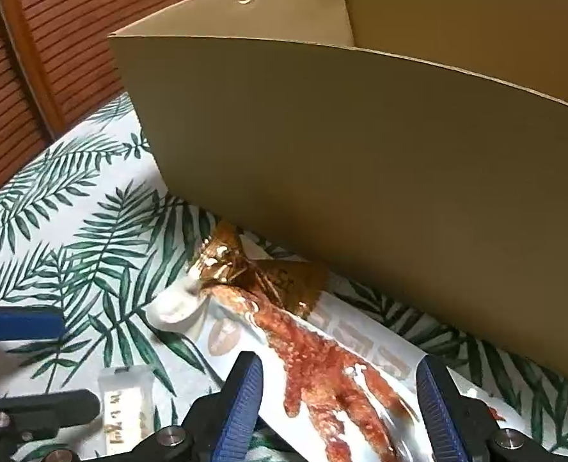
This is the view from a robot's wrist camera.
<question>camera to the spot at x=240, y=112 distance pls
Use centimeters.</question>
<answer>15.8 centimeters</answer>
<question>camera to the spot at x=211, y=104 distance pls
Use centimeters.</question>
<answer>16.7 centimeters</answer>
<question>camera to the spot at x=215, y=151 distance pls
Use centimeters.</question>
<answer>19.4 centimeters</answer>
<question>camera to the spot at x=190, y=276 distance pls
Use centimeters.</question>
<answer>18.6 centimeters</answer>
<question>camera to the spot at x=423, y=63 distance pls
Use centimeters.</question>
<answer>9.3 centimeters</answer>
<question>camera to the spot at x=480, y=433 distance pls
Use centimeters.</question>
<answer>7.2 centimeters</answer>
